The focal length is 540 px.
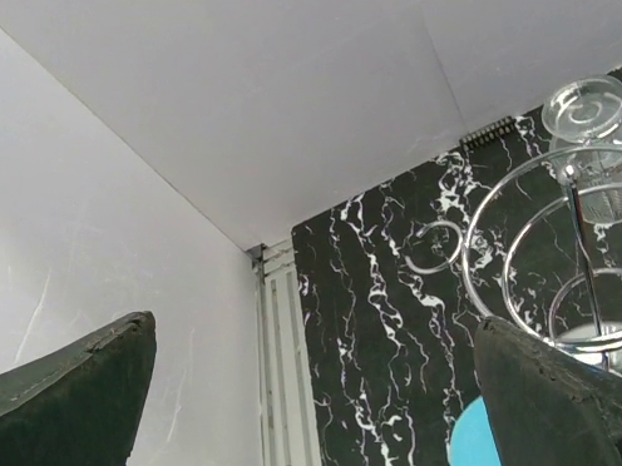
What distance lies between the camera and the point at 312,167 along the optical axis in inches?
31.38

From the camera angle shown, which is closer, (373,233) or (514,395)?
(514,395)

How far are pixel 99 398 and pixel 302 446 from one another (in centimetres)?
57.8

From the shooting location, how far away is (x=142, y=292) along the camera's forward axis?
625 mm

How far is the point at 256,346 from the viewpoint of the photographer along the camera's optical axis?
80.8cm

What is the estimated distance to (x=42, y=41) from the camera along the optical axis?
2.059 feet

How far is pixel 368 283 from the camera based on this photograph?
72.6 centimetres

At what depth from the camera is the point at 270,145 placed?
763 millimetres

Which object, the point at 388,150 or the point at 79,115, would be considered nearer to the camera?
the point at 79,115

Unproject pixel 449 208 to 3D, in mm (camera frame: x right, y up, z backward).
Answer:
(187, 32, -731)

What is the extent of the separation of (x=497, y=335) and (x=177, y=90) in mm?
633

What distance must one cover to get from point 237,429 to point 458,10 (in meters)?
0.580

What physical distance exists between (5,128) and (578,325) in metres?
0.614

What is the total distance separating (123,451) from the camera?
0.126m

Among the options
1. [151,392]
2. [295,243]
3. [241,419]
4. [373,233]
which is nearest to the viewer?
[151,392]

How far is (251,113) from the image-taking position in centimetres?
72.3

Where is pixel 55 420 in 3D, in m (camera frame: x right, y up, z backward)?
(-0.045, -0.033, -0.094)

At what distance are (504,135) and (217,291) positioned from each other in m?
0.461

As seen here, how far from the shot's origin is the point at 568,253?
1.986 feet

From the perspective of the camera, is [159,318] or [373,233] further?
[373,233]

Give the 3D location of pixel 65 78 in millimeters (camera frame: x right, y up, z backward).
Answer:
(-293, 185, -662)

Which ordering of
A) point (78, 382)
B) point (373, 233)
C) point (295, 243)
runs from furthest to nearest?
point (295, 243) > point (373, 233) > point (78, 382)

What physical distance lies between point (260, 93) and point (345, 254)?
0.820 feet
